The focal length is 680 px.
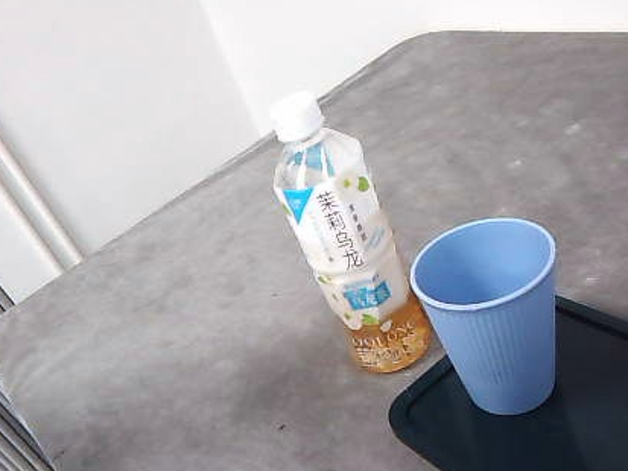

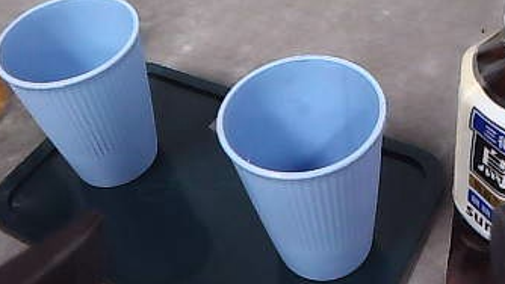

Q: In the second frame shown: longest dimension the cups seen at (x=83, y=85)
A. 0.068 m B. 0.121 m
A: B.
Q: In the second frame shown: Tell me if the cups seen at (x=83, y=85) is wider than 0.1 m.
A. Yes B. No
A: B.
